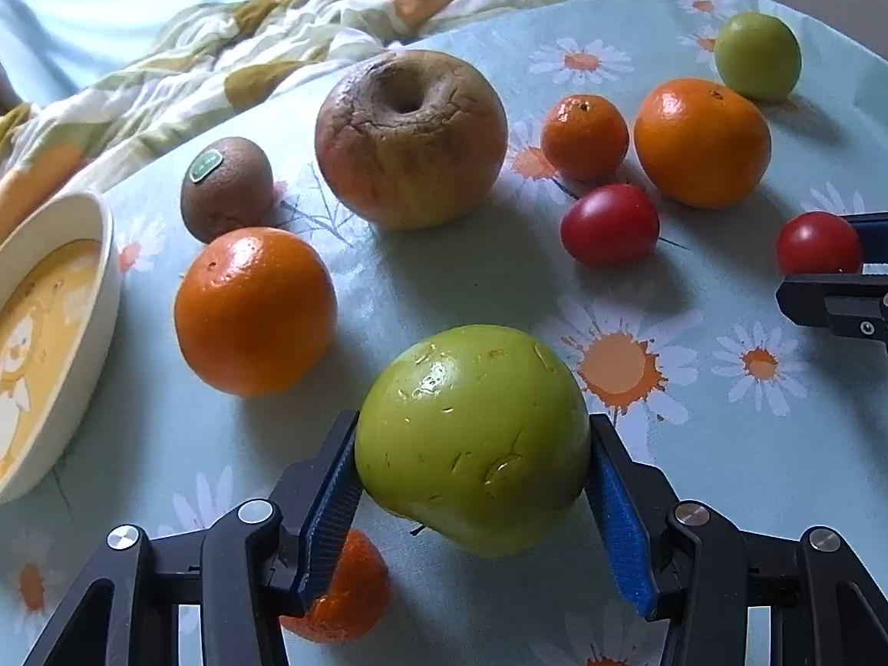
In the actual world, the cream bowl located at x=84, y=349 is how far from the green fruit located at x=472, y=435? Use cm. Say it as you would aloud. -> seventeen centimetres
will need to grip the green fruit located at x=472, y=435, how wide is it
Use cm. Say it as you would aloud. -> five centimetres
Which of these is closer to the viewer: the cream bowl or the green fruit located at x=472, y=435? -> the green fruit
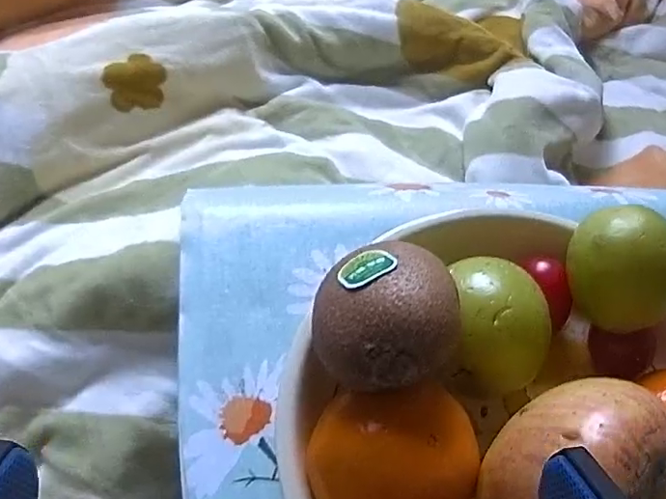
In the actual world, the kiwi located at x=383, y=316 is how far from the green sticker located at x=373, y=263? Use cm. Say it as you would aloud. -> two centimetres
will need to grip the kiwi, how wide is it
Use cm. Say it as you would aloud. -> five centimetres
